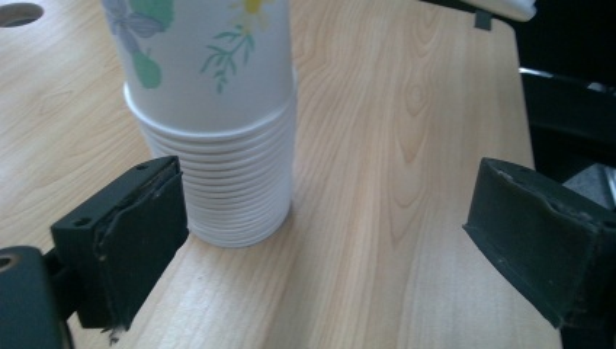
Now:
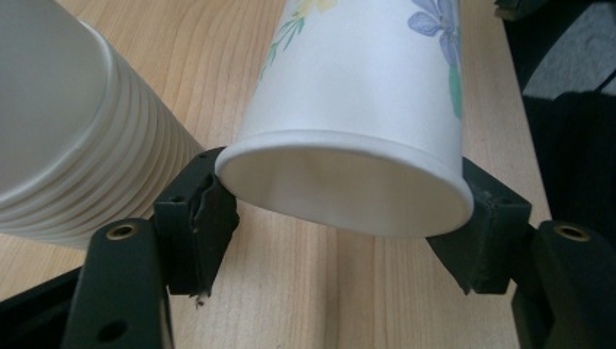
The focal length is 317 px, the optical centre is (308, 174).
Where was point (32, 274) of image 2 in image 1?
hidden
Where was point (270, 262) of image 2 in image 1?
[315, 272]
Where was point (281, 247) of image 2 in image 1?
[326, 263]
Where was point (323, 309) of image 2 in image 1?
[352, 325]
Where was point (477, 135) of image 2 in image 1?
hidden
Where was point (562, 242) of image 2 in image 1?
on the gripper
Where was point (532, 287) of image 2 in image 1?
on the gripper
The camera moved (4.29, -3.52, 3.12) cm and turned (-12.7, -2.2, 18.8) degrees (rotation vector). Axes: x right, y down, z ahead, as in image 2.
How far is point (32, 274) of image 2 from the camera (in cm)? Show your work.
In image 1: hidden, so can't triangulate
Depth by eye ≈ 17.7 cm
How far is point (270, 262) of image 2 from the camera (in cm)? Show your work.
In image 1: (315, 272)
Lens distortion: small
Corrected for the turn = (315, 272) rotated by (12.7, 2.2, -18.8) degrees = (345, 191)
Disparity in x = 345 - 270 = 75 px
Pixels from centre = 345 - 308 = 37 px
Depth = (focal length · move right - pixels from centre · move ahead) / disparity = (317 · 4.29 - 37 · 3.12) / 75 = (1359.93 - 115.44) / 75 = 1244.49 / 75 = 16.6 cm
